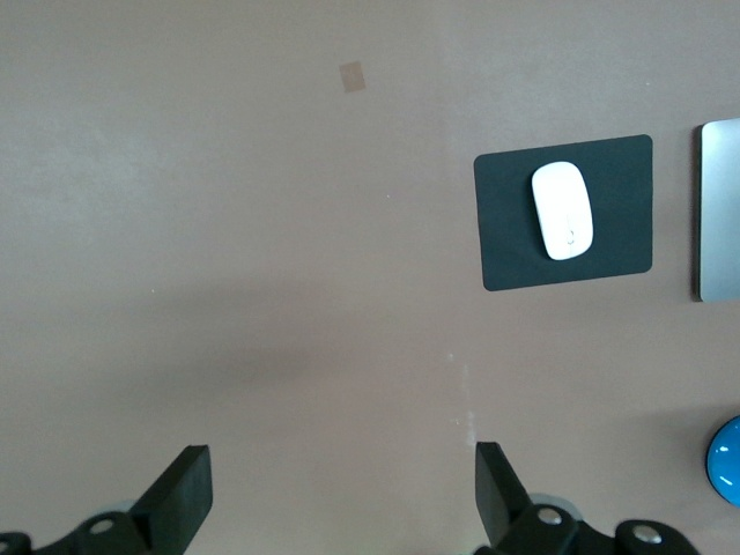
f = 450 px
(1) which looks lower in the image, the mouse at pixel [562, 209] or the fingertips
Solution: the fingertips
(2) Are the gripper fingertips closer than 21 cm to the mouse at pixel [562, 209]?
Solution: no
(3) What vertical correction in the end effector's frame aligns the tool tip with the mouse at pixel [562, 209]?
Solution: up: 11.4 cm
